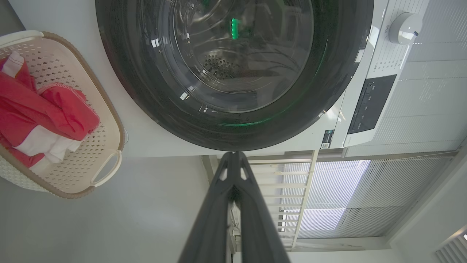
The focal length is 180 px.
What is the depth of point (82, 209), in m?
0.458
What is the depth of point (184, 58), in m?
0.399
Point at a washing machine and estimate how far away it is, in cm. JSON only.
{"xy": [260, 77], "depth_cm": 38.9}
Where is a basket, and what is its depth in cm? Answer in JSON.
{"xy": [57, 65], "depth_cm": 35.2}
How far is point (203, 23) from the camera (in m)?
0.367
